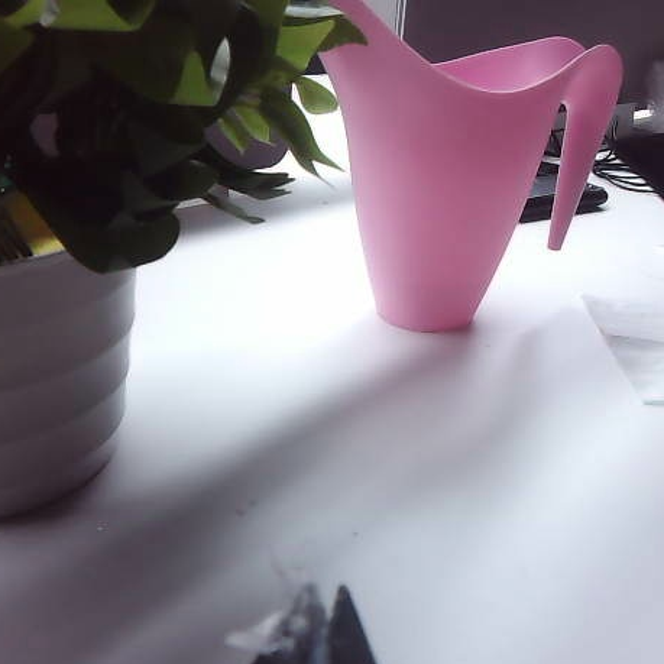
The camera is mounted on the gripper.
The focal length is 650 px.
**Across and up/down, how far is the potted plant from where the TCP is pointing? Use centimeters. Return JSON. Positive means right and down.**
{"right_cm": -7.9, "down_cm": -4.8}

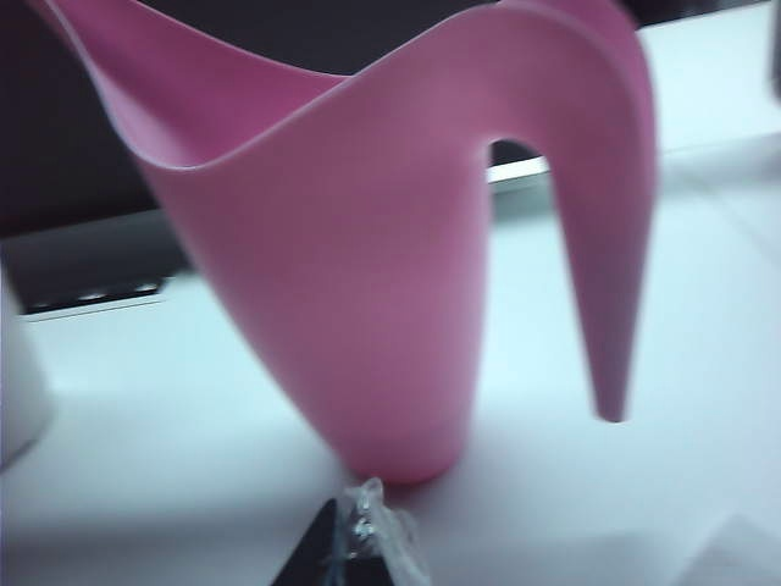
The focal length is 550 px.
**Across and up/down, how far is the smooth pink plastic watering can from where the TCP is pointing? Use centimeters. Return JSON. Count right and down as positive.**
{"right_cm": -1.5, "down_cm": -1.6}

